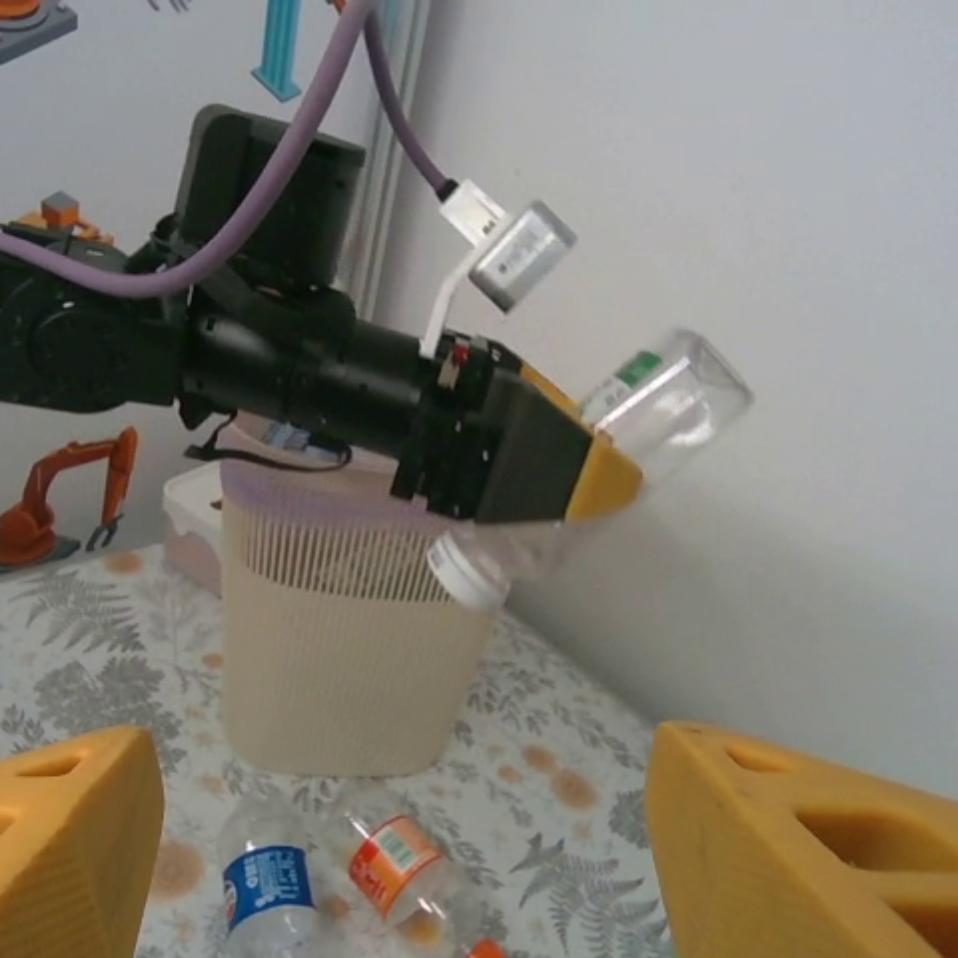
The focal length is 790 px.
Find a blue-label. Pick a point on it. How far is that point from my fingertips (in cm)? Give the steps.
Where the fingertips would meet: pixel (404, 764), depth ≈ 9.4 cm
Blue-label: pixel (266, 879), depth ≈ 49.7 cm
Forward = object depth − fingertip depth = 49.7 − 9.4 = 40.3 cm
Right of the fingertips ≈ -8.5 cm
Down from the fingertips ≈ 22.1 cm
Total distance = √(forward² + right² + down²) = √(40.3² + (-8.5)² + 22.1²) = 46.7 cm
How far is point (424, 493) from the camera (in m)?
0.324
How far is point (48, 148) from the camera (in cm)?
69.0
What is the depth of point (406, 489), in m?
0.324
